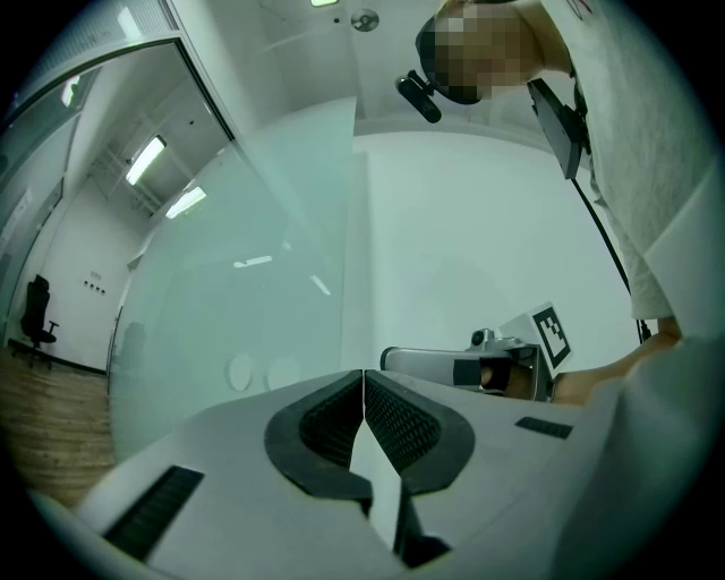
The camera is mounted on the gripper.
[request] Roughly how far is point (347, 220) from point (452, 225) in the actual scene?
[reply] About 15.8 in.
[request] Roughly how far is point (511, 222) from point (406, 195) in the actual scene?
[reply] About 17.8 in.
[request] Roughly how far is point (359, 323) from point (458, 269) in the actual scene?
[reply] About 13.9 in.
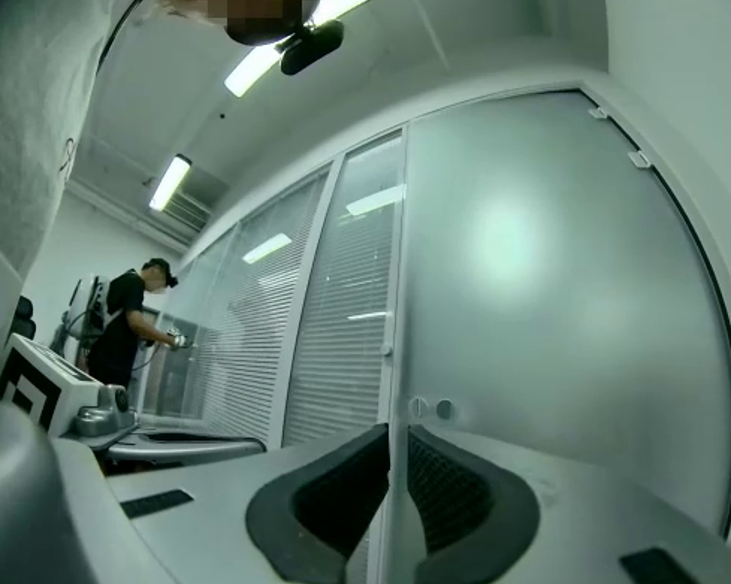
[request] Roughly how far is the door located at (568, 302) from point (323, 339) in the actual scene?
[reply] About 27.4 in.
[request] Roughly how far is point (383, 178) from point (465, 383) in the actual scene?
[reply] About 33.9 in.
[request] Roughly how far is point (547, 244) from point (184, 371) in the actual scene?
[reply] About 86.9 in.
